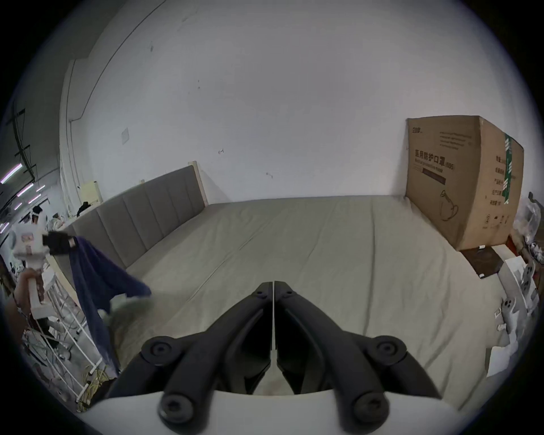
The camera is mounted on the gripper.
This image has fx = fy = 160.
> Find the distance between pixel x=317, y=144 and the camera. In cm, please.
Close to 87.1 cm.
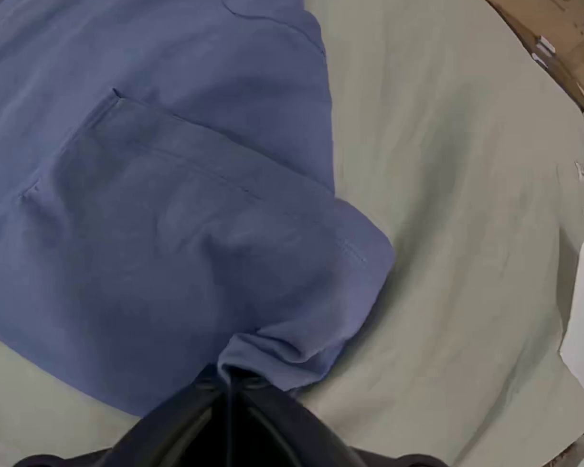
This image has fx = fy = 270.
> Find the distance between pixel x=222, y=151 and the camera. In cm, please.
Close to 13.0 cm.
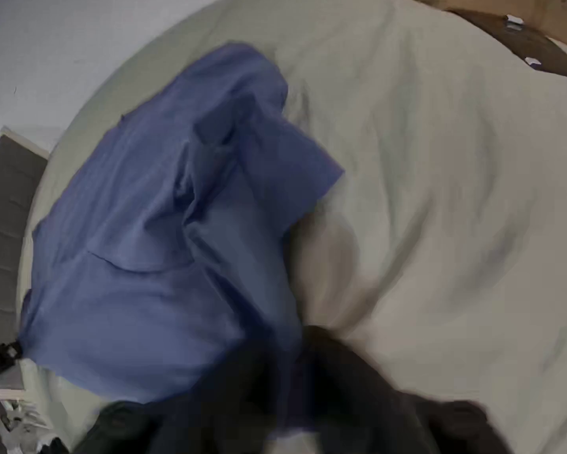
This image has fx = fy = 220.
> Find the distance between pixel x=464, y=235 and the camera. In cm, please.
Close to 9.2 cm.
